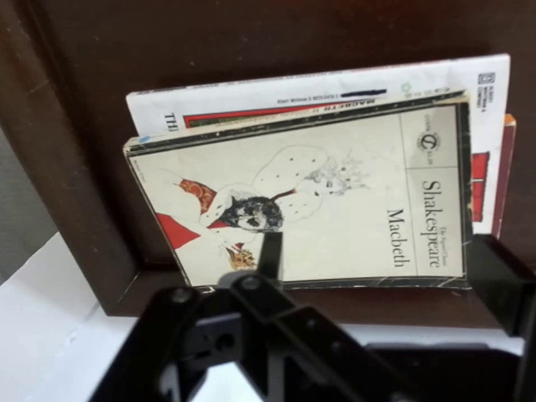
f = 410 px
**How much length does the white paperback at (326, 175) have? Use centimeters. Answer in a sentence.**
In real life, the white paperback at (326, 175) is about 17.5 centimeters long.

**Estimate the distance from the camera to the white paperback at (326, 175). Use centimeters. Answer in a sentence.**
Measured from the camera, the white paperback at (326, 175) is 21.6 centimeters away.

